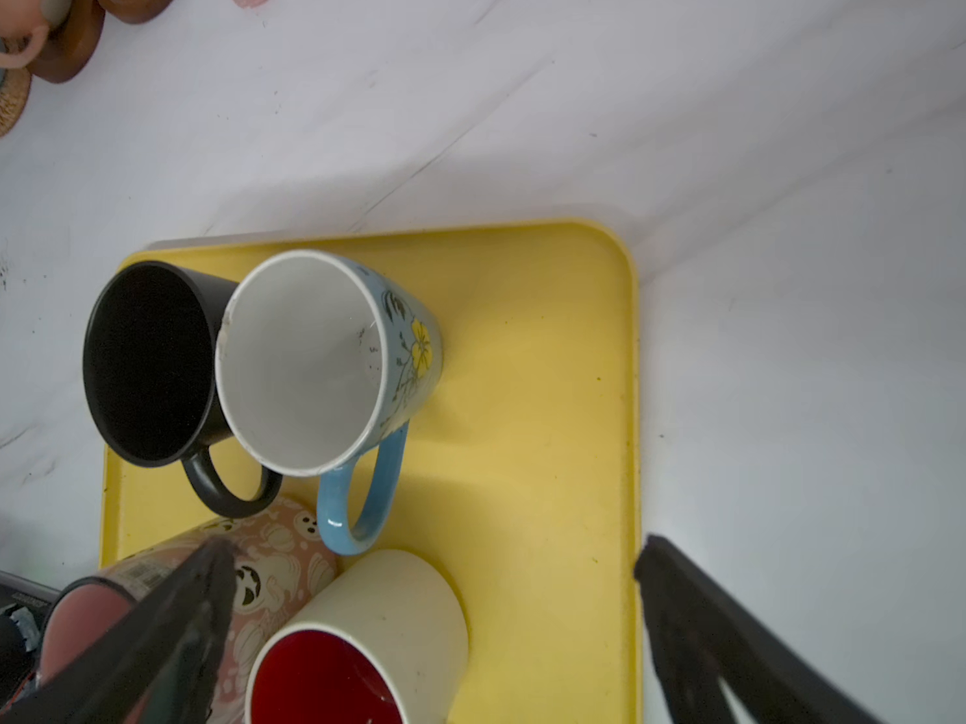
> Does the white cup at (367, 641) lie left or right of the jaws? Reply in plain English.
The side of the gripper that the white cup at (367, 641) is on is the left.
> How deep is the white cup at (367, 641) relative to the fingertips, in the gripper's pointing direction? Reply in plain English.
Counting only the direction the gripper points, the white cup at (367, 641) is ahead of the jaw tips by 4.3 centimetres.
